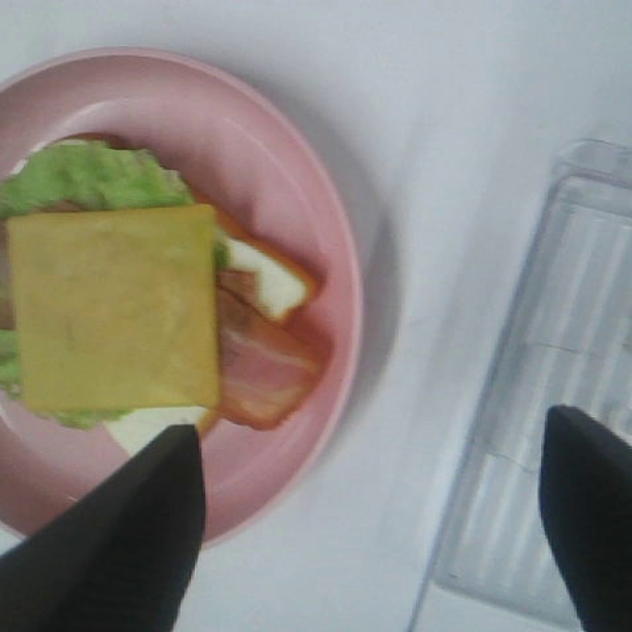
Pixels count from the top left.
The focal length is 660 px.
Q: I'm about to grab the yellow cheese square. How wide is it?
A: ~8.3 cm.
Q: Camera distance of the pink plate?
A: ~29.8 cm.
